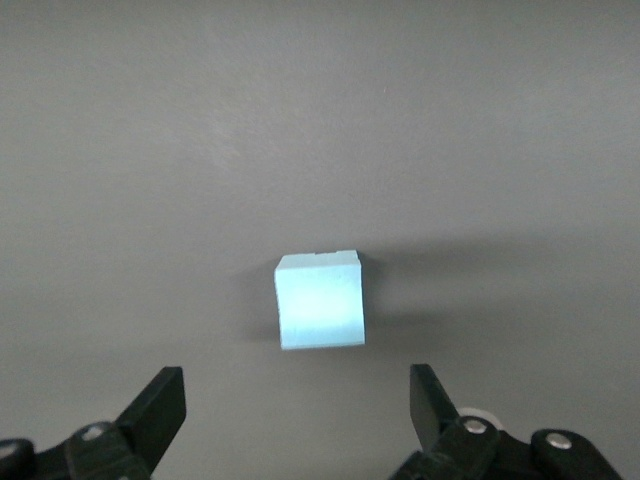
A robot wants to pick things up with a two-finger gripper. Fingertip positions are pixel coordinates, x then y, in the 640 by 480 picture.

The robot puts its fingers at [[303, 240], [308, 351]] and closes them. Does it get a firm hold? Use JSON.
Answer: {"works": true}

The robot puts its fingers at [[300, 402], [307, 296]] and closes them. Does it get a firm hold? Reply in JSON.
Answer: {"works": false, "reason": "finger_hits_object"}

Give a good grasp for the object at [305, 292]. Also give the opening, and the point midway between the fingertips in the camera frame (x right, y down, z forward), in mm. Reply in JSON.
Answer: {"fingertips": [[268, 299], [373, 292]], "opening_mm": 81, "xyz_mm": [-2, 40, 300]}

